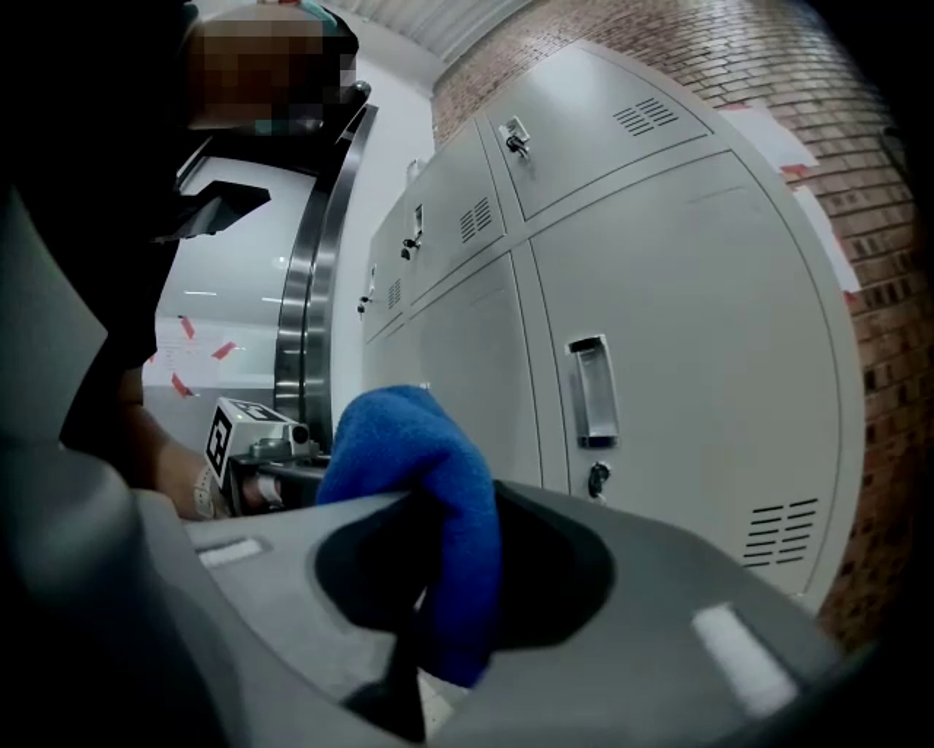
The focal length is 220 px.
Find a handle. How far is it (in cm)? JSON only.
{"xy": [594, 390], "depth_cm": 19.5}
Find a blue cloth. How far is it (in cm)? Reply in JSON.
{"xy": [397, 440], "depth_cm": 7.9}
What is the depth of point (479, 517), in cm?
7.6
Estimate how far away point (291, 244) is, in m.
0.720
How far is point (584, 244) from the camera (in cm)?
20.2
